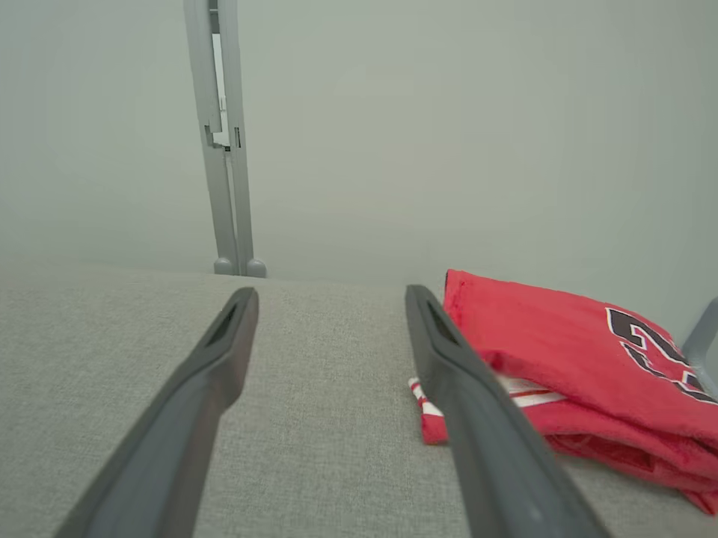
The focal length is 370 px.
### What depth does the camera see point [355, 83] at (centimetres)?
Roughly 60.4 cm

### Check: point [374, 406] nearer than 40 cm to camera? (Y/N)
Y

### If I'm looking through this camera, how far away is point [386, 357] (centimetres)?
Roughly 33.4 cm

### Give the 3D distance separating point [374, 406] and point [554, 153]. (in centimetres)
Roughly 57.2 cm

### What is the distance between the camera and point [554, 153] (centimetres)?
Roughly 65.3 cm

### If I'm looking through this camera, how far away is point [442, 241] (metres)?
Roughly 0.734 m

